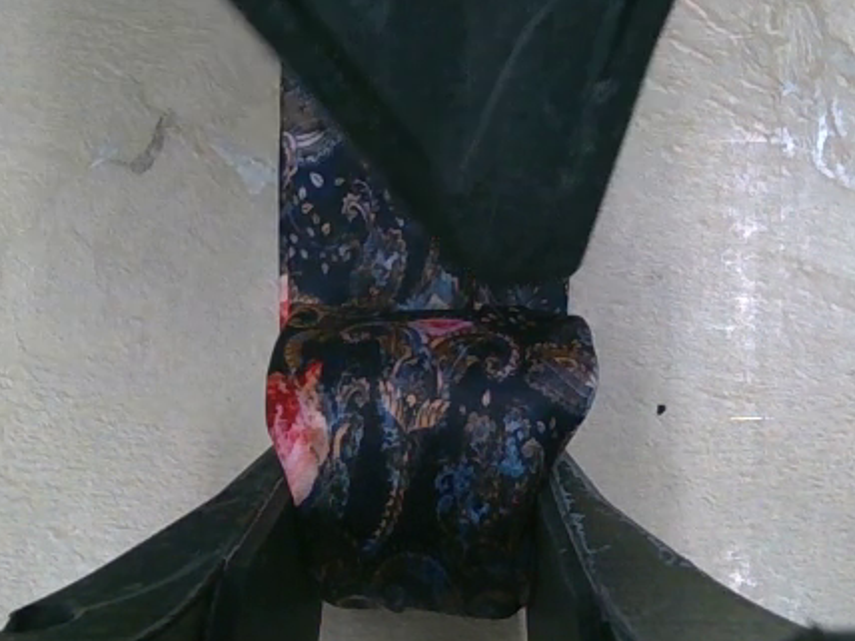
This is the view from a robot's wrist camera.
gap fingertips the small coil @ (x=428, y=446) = 0.03 m
